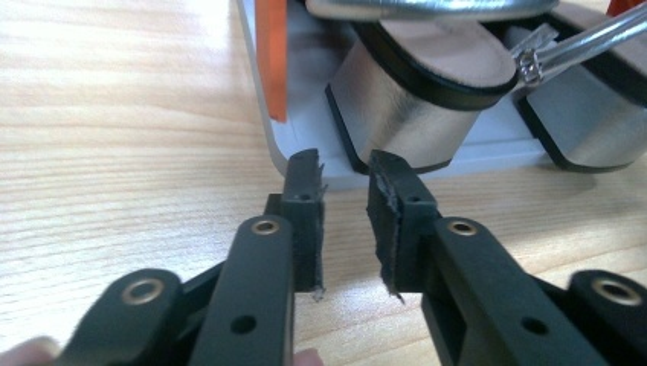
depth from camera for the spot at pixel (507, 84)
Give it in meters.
0.104m or so.
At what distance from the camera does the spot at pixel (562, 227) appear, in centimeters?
It's roughly 16.6cm from the lens.
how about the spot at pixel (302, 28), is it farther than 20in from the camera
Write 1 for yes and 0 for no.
0
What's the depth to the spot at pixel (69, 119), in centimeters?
It's about 13.3cm away.
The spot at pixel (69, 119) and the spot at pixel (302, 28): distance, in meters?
Roughly 0.120m in a straight line.
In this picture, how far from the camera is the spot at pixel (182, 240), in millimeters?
Roughly 120mm from the viewpoint.
